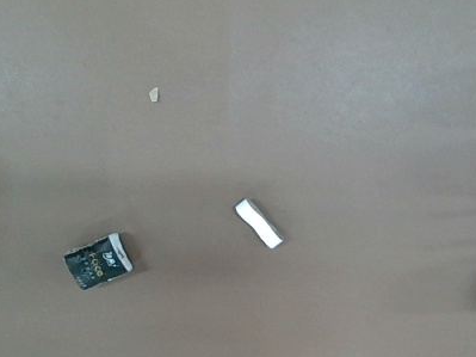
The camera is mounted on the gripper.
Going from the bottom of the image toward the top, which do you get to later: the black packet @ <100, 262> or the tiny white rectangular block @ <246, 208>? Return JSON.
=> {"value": "the tiny white rectangular block"}
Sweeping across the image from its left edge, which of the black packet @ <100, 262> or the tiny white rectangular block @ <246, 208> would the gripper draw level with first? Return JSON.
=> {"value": "the black packet"}
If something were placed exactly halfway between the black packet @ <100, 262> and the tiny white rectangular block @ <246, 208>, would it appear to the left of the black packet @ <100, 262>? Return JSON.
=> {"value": "no"}
